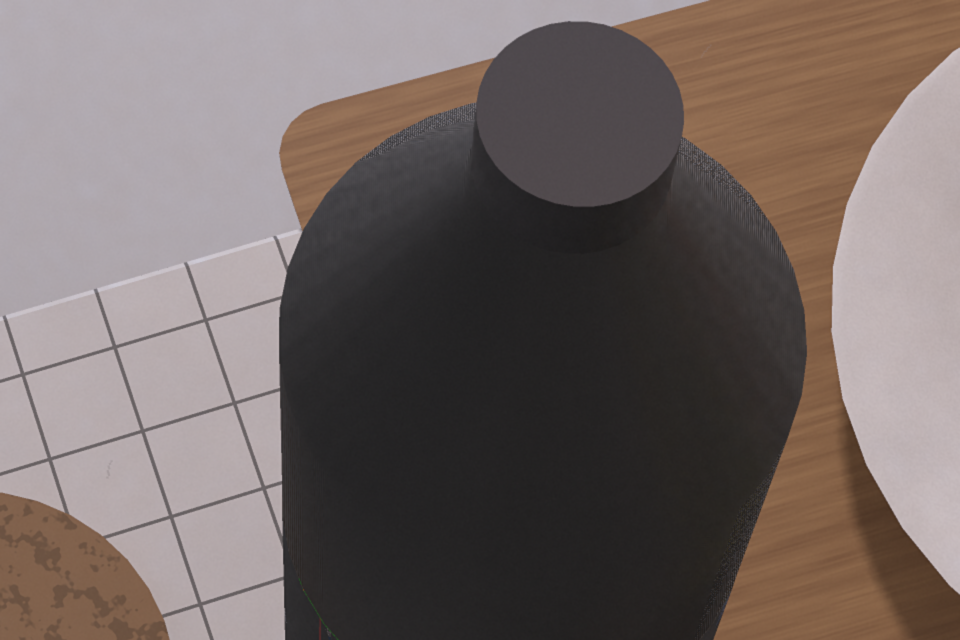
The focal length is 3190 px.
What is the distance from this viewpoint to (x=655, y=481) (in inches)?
19.85

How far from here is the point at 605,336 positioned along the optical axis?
48.2cm

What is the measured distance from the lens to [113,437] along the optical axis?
2.519 feet

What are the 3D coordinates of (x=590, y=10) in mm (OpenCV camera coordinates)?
(54, -152, 1567)

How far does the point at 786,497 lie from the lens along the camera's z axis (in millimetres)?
770

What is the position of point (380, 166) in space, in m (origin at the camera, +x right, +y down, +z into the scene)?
(-0.016, -0.025, 0.522)

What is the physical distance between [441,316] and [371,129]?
1.051 feet

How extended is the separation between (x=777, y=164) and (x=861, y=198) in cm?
3.2

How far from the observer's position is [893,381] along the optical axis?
0.767m

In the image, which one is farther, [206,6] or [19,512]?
[206,6]

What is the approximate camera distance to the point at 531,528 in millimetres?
505

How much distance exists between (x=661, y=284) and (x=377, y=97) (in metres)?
0.333

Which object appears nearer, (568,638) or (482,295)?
(482,295)

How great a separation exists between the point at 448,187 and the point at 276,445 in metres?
0.292

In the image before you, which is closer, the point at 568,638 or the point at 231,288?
the point at 568,638

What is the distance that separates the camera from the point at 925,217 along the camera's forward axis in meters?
0.787

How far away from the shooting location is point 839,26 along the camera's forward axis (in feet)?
2.700

